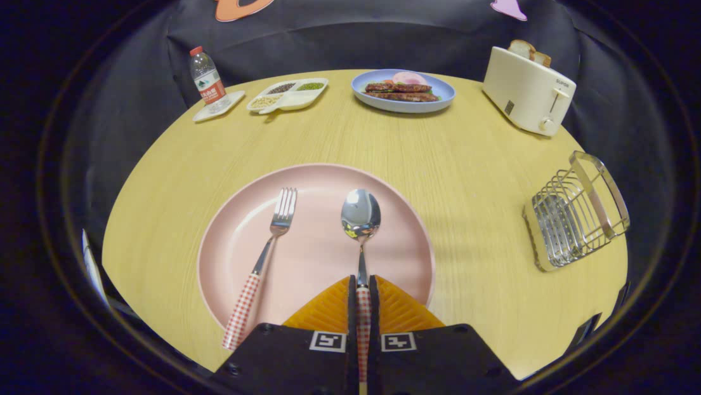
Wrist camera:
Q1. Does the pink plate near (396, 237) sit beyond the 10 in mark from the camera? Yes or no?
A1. No.

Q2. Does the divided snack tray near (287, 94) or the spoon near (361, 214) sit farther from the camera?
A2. The farther one is the divided snack tray.

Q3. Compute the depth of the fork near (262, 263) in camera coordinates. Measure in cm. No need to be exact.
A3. 16 cm or so.

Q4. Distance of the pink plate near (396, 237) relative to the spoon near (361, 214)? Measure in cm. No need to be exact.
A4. roughly 4 cm

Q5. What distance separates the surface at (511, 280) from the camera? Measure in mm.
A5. About 133 mm from the camera.

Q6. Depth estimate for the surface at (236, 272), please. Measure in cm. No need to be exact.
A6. I'd say 16 cm.

